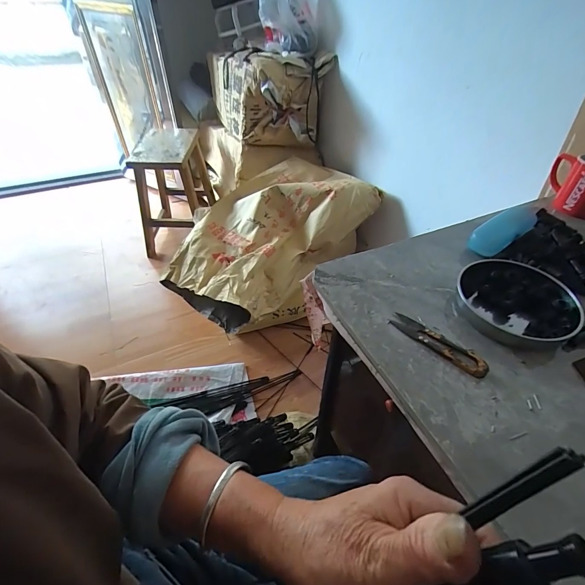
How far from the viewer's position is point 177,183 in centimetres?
223.1

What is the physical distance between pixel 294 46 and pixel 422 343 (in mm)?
1471

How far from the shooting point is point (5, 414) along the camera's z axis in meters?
0.148

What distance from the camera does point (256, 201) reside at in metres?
1.293

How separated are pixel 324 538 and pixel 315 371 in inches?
44.93

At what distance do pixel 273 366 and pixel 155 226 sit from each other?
1010 mm

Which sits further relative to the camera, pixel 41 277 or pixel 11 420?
pixel 41 277

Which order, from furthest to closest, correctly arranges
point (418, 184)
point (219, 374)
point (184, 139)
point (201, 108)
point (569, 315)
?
point (201, 108)
point (418, 184)
point (184, 139)
point (219, 374)
point (569, 315)

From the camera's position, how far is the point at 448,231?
0.580 meters

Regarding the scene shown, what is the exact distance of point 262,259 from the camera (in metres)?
1.135

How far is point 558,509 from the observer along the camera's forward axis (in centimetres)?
27.8

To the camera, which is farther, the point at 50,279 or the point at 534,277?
the point at 50,279

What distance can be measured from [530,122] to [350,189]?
112.9 centimetres

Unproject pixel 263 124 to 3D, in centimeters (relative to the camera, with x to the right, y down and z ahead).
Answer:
(-12.5, -72.0, 142.7)

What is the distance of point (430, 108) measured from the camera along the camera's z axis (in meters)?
1.544

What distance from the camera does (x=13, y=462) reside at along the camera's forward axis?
0.488ft

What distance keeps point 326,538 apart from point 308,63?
161.3 centimetres

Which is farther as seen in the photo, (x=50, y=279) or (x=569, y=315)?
(x=50, y=279)

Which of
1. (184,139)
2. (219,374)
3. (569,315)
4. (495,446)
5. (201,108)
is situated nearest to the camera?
(495,446)

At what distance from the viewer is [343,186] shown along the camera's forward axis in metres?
1.232

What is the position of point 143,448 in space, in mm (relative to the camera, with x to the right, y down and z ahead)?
(-108, 113, 241)

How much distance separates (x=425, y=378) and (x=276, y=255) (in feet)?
3.000

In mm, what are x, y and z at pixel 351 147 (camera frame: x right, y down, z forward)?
(293, -712, 1640)
